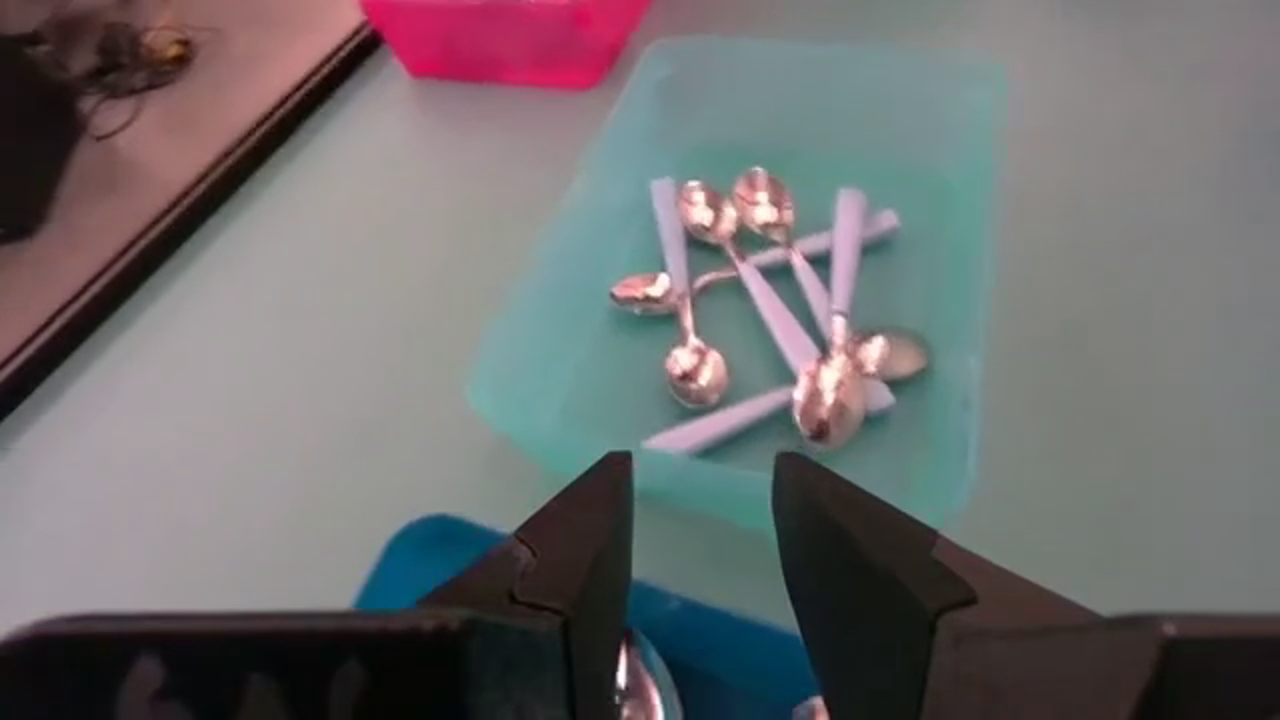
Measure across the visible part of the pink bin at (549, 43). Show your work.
Actual span ~ 17.4 cm
Edges: (391, 45), (625, 45)
Span in the image = 625 - 391 = 234 px
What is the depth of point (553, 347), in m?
0.34
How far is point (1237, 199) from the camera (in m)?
0.33
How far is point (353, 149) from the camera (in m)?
0.46
